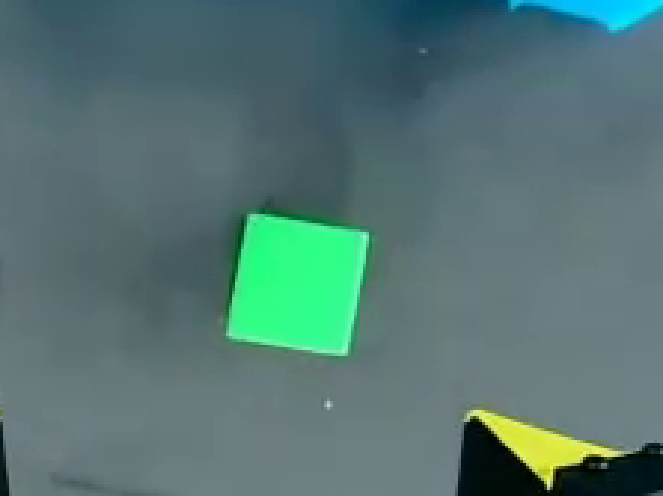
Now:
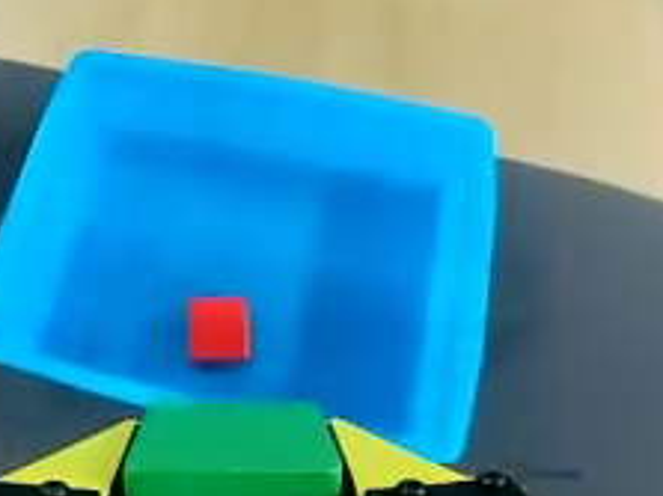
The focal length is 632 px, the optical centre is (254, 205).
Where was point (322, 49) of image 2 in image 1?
out of view
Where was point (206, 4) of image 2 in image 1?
out of view
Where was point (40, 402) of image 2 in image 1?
out of view
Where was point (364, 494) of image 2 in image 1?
on the gripper
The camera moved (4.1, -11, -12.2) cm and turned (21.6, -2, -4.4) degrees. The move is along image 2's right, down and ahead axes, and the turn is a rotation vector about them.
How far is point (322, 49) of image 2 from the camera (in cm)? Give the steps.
In image 1: out of view, so can't triangulate
Depth: about 129.4 cm
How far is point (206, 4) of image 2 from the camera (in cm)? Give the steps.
In image 1: out of view, so can't triangulate
Depth: about 136.1 cm
